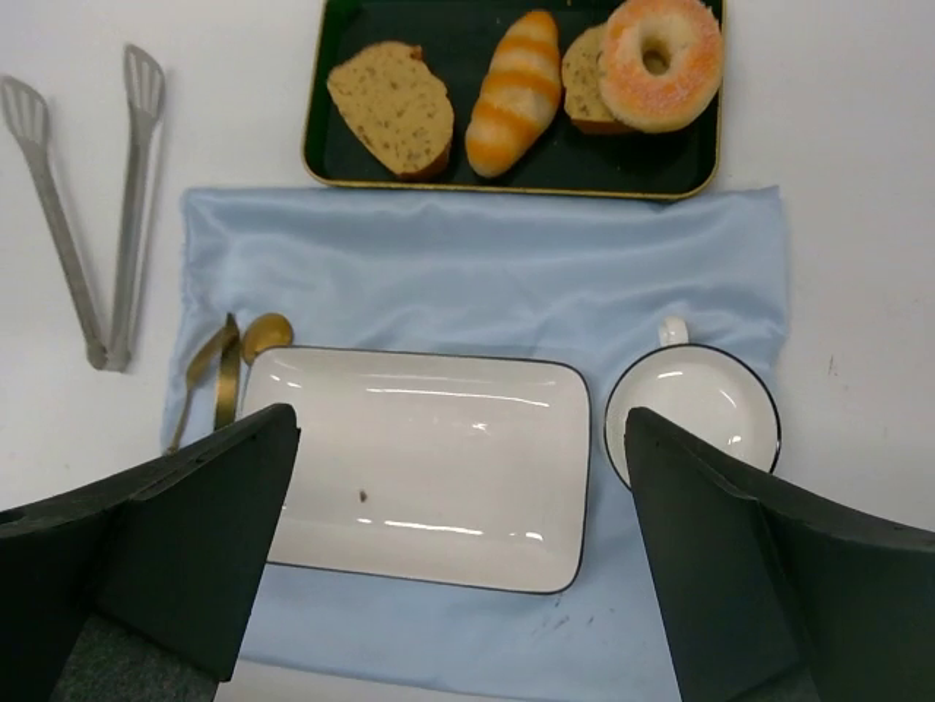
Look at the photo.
Projected onto the approach axis, the distance from the fingertips to the dark gold-rimmed tray at [653, 167] comes to 294 mm.
The lateral move that lines the hand up with the blue cloth at [560, 278] is 62 mm right.
The small golden-orange striped roll at [517, 103] lies ahead of the gripper tips, along the gripper axis, by 317 mm.
In camera coordinates, the blue cloth at [560, 278] has a depth of 417 mm.
To bring the tool in line with the small golden-orange striped roll at [517, 103], nudge it right.
The fingertips would draw level with the donut at [661, 62] after a forward move of 319 mm.
